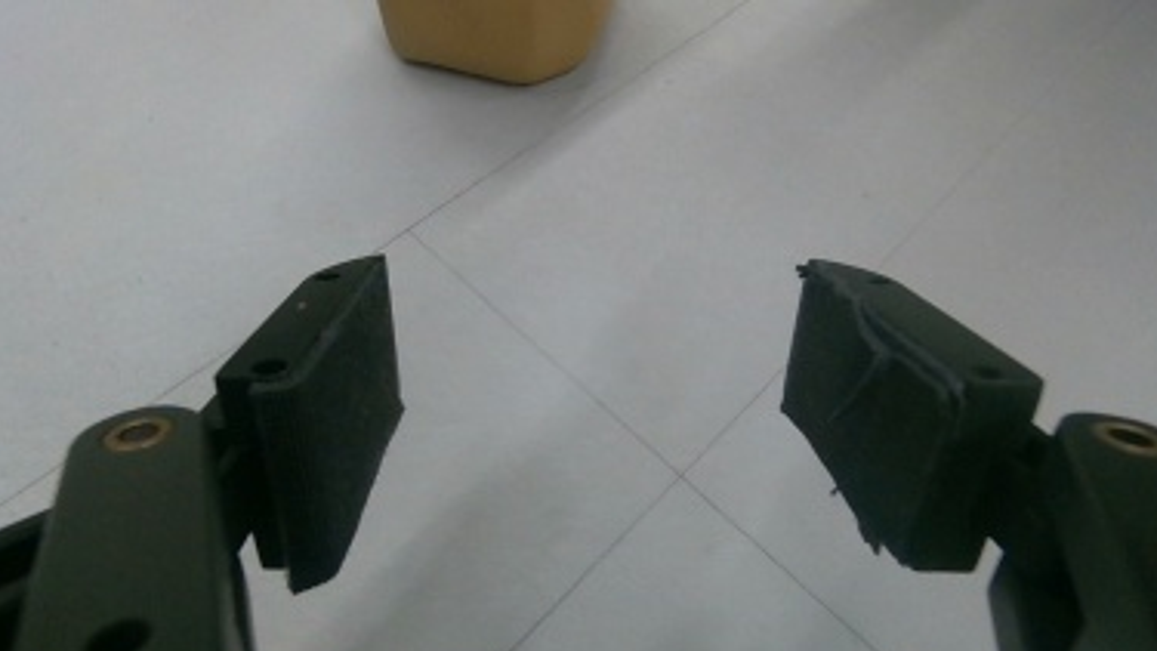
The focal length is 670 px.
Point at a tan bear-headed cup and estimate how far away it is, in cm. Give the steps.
Location: (513, 41)
Endpoints: (390, 41), (593, 41)
Apparent span = 593 − 390 = 203 px
Real span ≈ 5.9 cm
Depth = focal length × real span / apparent span = 670 × 5.9 / 203 = 19.5 cm
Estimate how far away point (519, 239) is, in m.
0.174
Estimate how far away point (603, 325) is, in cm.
16.2
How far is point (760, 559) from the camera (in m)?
0.136
